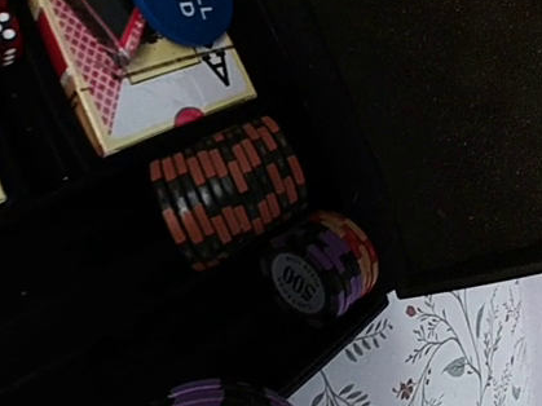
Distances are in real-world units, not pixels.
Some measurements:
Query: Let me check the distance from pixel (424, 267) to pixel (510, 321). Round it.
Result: about 22 cm
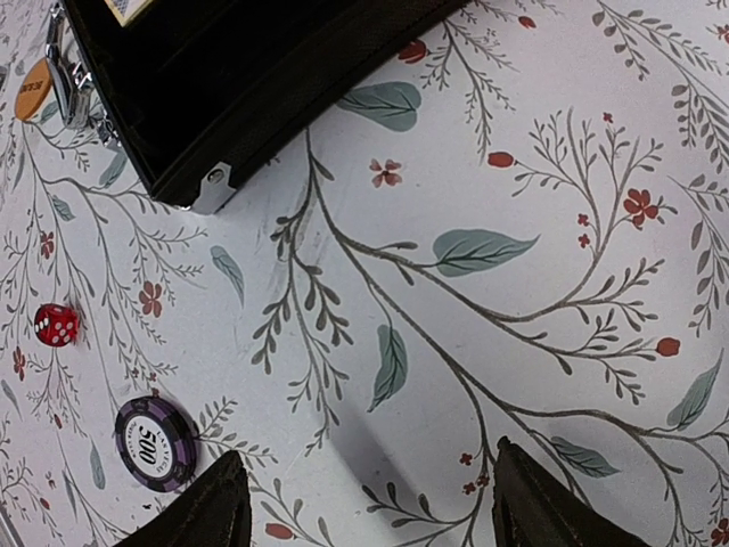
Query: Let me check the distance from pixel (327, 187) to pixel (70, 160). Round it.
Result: about 15 cm
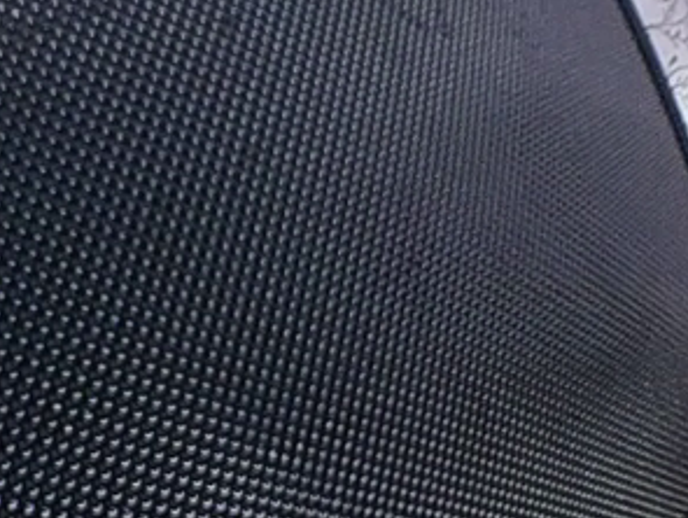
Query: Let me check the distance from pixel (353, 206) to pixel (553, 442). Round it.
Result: about 6 cm
